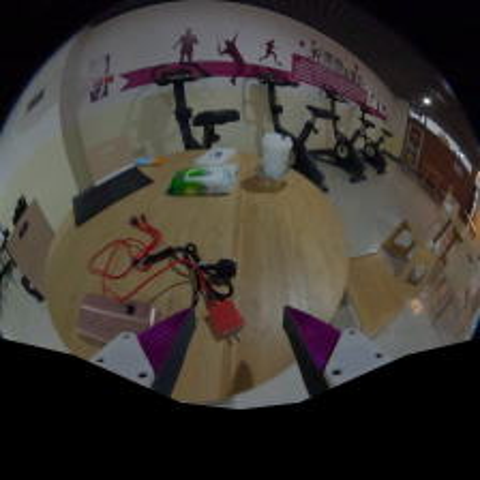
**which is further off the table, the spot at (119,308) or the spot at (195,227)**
spot at (119,308)

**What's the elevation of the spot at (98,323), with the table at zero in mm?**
32

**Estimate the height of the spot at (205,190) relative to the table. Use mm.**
15

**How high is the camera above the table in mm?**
286

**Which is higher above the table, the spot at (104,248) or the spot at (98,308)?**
spot at (98,308)

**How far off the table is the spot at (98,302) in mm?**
33

